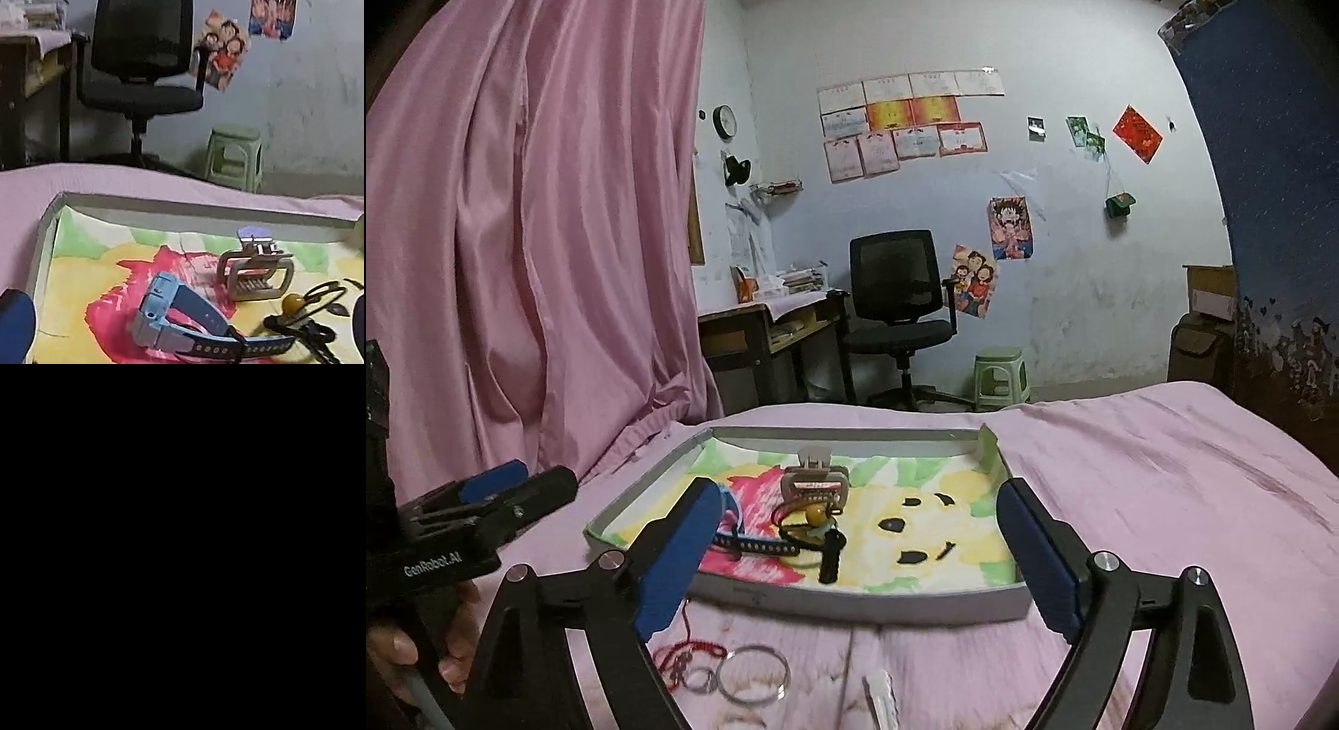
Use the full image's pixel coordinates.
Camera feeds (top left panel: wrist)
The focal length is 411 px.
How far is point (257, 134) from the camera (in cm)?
205.1
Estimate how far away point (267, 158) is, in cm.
233.5
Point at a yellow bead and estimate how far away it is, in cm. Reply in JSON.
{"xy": [293, 305], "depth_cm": 29.0}
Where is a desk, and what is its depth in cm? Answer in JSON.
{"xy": [2, 64], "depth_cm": 86.3}
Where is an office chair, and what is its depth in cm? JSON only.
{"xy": [142, 57], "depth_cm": 181.9}
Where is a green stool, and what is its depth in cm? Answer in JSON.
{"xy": [235, 157], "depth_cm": 200.1}
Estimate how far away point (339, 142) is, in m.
2.39
